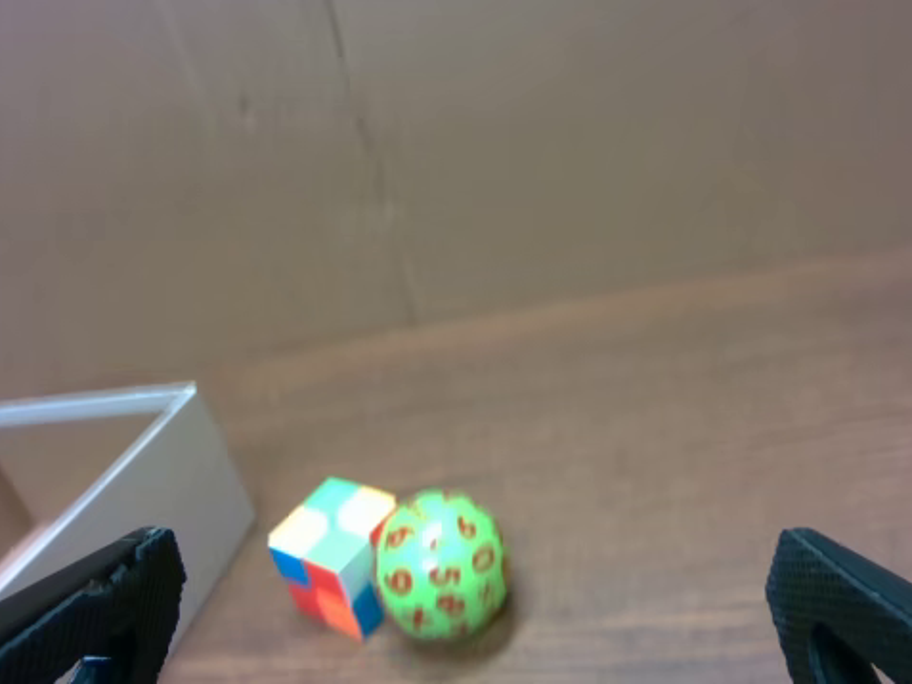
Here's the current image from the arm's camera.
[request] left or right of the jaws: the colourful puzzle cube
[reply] left
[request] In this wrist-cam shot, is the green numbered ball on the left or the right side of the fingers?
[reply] left
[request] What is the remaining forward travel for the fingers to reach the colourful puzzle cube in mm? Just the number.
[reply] 164
